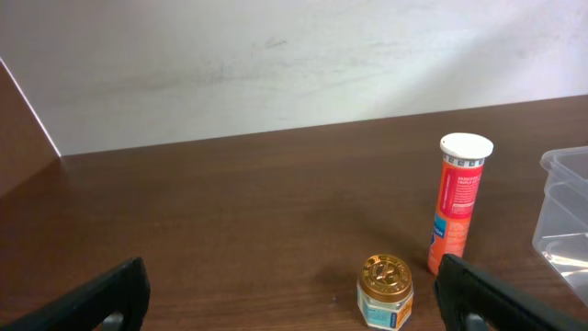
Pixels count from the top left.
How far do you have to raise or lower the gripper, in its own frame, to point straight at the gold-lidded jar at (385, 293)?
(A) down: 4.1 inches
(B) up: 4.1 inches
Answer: A
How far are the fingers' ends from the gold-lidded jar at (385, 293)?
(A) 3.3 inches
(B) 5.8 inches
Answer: B
